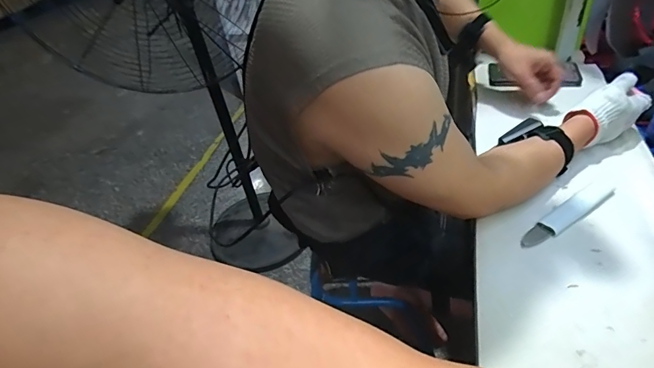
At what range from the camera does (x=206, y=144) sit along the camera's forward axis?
2171 mm

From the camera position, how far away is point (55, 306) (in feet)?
0.496

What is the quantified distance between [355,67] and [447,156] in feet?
0.497

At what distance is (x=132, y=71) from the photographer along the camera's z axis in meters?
1.136

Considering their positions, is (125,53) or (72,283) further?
(125,53)

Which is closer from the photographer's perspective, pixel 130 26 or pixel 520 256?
pixel 520 256

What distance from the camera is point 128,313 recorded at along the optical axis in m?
0.160

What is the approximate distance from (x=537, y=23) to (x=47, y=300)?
3.390 ft

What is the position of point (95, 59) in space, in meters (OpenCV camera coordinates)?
(-0.621, -0.334, 1.102)

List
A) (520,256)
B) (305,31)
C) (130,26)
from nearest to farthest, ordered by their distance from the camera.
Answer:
(305,31) → (520,256) → (130,26)

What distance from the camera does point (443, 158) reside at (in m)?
0.444

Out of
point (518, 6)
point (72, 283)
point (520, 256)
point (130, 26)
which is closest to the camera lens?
point (72, 283)

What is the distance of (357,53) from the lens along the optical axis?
366 mm

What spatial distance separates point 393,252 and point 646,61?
2.139 ft

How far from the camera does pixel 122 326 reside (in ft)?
0.513

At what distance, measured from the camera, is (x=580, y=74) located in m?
0.805

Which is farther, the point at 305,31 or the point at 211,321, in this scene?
the point at 305,31

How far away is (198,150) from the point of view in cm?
216.7

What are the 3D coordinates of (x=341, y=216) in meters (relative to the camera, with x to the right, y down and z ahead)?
(0.025, 0.056, 0.699)

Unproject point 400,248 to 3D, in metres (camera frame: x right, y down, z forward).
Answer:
(0.130, 0.114, 0.723)

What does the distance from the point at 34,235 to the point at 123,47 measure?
3.523ft

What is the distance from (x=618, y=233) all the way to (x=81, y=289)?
580 millimetres

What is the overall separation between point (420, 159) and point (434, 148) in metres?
0.019
